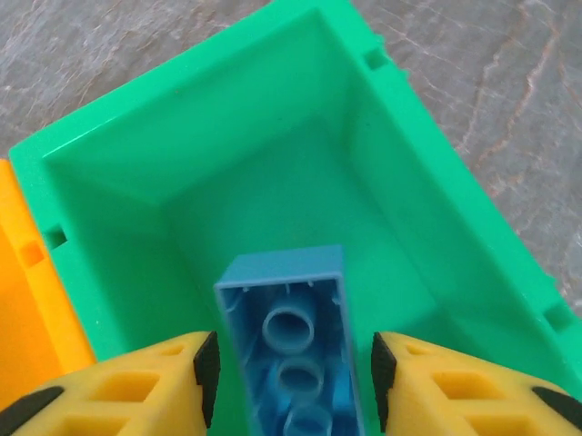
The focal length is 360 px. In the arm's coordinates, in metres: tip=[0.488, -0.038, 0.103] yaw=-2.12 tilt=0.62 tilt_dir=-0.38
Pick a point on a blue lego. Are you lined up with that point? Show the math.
Blue lego: at (284, 340)
Going straight down, the gripper lands at: (296, 348)
Error right in the picture ≈ -0.002 m
Error up in the picture ≈ 0.002 m
Picture right, in the arm's axes = (cos(yaw), sin(yaw)) = (cos(-2.12), sin(-2.12)) = (-0.522, -0.853)
Picture up, in the arm's axes = (-sin(yaw), cos(yaw)) = (0.853, -0.522)
Move = error right * picture right + error up * picture up = -0.002 * (-0.522, -0.853) + 0.002 * (0.853, -0.522) = (0.003, 0.001) m
Target = tip + move = (0.488, -0.038) + (0.003, 0.001) = (0.491, -0.037) m
Distance to move = sqrt(0.003^2 + 0.001^2) = 0.003 m
Lined up (within 0.02 m)? 0.003 < 0.02, so yes
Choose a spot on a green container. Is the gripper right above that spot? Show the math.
Green container: at (282, 135)
Going straight down, the gripper lands at: (296, 348)
Error right in the picture ≈ -0.014 m
Error up in the picture ≈ 0.089 m
Picture right, in the arm's axes = (cos(yaw), sin(yaw)) = (cos(-2.12), sin(-2.12)) = (-0.522, -0.853)
Picture up, in the arm's axes = (-sin(yaw), cos(yaw)) = (0.853, -0.522)
Move = error right * picture right + error up * picture up = -0.014 * (-0.522, -0.853) + 0.089 * (0.853, -0.522) = (0.083, -0.035) m
Target = tip + move = (0.488, -0.038) + (0.083, -0.035) = (0.571, -0.073) m
Distance to move = sqrt(0.083^2 + (-0.035)^2) = 0.090 m
Lined up (within 0.02 m)? 0.090 >= 0.02, so no
